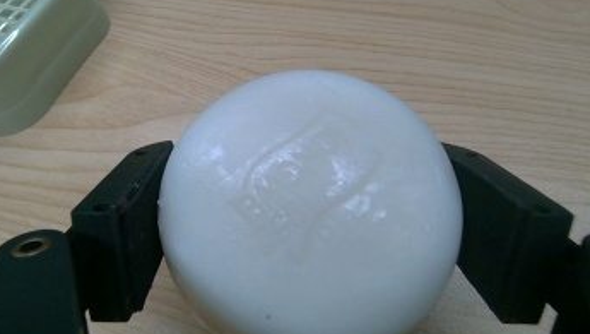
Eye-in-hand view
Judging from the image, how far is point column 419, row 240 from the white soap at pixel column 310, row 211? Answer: 2.0 cm.
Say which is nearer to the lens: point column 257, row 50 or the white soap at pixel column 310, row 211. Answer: The white soap at pixel column 310, row 211.
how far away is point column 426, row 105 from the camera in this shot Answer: 15.5 cm.
